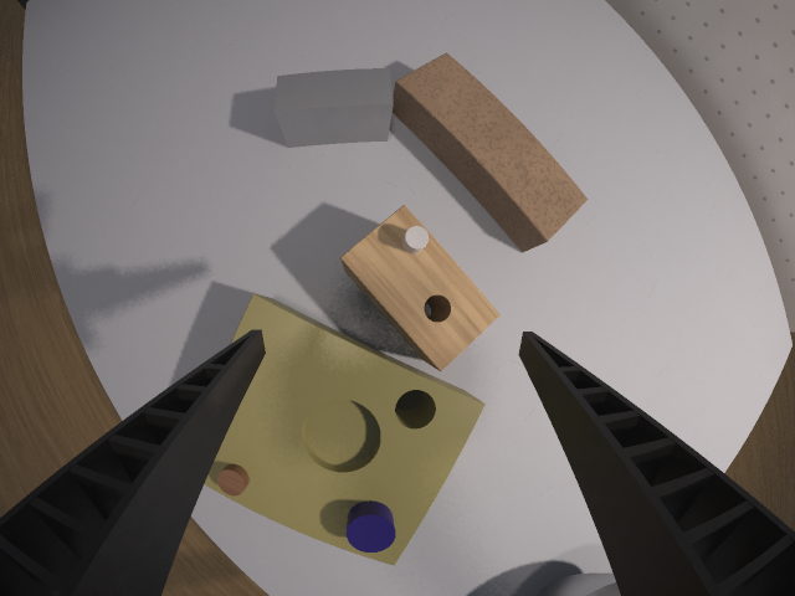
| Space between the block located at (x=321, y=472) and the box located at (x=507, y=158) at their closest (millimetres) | 121 |
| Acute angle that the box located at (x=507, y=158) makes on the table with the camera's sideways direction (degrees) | 48 |
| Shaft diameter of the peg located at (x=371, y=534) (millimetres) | 31 |
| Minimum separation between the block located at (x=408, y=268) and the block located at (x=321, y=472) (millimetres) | 8 |
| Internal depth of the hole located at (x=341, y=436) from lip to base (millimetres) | 10 |
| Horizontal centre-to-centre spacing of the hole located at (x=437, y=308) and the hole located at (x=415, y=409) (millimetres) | 64 |
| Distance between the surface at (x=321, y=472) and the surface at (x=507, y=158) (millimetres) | 252 |
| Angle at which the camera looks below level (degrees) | 83 |
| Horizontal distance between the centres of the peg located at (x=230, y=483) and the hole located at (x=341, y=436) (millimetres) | 80 |
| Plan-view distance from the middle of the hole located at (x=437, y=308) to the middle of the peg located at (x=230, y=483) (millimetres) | 173 |
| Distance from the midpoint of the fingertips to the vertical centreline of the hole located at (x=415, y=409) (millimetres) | 54 |
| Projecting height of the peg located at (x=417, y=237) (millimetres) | 16 |
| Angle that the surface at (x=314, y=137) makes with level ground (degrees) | 90 |
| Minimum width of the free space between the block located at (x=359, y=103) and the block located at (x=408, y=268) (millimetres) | 78 |
